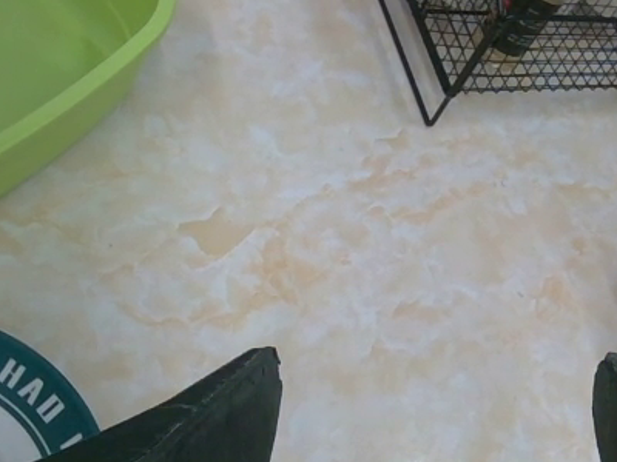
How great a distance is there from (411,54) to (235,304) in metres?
0.248

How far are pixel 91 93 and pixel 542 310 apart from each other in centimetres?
30.2

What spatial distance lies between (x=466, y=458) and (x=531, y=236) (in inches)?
6.77

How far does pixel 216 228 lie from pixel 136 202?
47 mm

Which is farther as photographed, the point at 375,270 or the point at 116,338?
the point at 375,270

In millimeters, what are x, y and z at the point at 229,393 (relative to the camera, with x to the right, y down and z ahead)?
(-13, 28, 117)

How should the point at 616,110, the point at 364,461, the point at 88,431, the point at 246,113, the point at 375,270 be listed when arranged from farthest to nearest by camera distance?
the point at 616,110 → the point at 246,113 → the point at 375,270 → the point at 364,461 → the point at 88,431

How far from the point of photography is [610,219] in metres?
0.491

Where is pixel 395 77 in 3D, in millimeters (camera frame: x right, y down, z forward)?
(66, -114, 505)

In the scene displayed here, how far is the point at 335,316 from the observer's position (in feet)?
1.328

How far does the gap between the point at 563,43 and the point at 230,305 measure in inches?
15.02

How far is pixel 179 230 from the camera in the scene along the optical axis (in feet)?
1.344

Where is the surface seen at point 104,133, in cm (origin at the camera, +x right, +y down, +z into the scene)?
(-11.8, -5.7, 42.8)

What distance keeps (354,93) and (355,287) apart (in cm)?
15.2

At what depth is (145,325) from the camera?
0.379 meters

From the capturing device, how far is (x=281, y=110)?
46.6 centimetres

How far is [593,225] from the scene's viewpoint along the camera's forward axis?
48.5 centimetres

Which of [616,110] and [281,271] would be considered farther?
[616,110]

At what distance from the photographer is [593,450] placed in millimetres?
398

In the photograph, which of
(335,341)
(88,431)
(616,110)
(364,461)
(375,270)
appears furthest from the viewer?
(616,110)

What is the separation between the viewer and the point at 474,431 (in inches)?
15.30

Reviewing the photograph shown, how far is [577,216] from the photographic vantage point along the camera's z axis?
1.592ft
